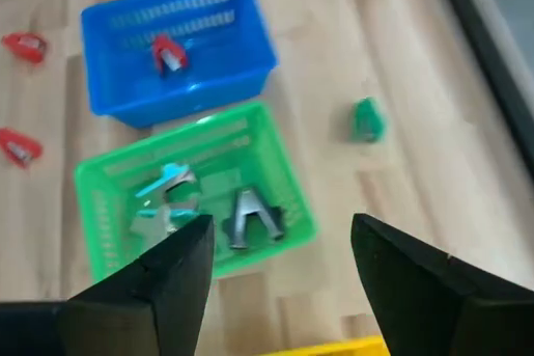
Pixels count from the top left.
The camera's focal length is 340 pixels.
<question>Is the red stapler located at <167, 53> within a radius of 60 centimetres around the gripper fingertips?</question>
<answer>yes</answer>
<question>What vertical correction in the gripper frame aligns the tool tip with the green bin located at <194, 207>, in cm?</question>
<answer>6.9 down</answer>
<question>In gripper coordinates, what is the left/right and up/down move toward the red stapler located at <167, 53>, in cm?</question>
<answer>9.8 left and 4.7 up</answer>
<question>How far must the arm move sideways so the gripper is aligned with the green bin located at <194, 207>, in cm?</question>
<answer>6.1 left</answer>
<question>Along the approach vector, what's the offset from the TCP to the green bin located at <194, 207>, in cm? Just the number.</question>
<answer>15.0</answer>
